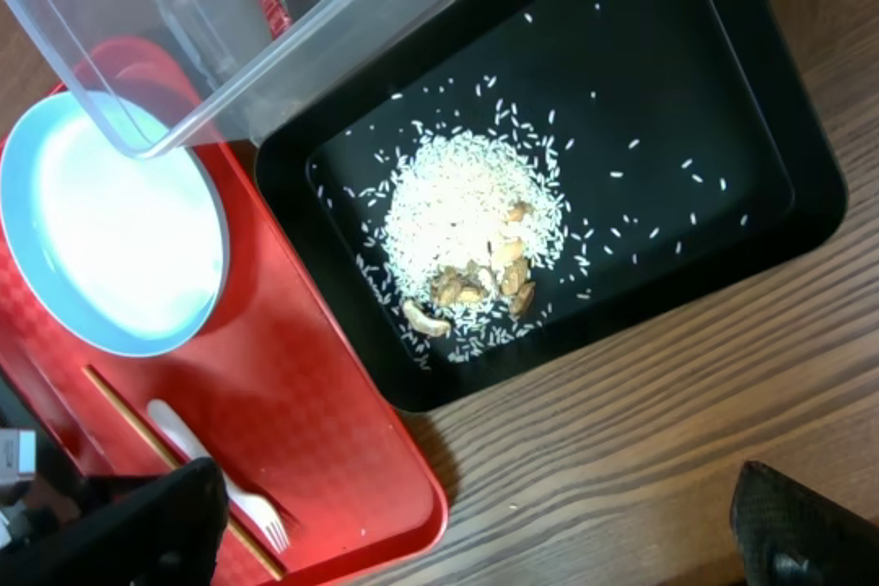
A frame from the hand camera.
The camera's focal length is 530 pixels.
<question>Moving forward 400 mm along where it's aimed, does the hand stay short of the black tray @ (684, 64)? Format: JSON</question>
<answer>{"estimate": false}</answer>
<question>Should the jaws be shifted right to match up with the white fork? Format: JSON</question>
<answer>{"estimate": false}</answer>
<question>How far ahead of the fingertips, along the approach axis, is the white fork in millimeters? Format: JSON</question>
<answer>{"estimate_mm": 239}</answer>
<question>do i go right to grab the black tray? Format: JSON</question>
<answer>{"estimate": true}</answer>
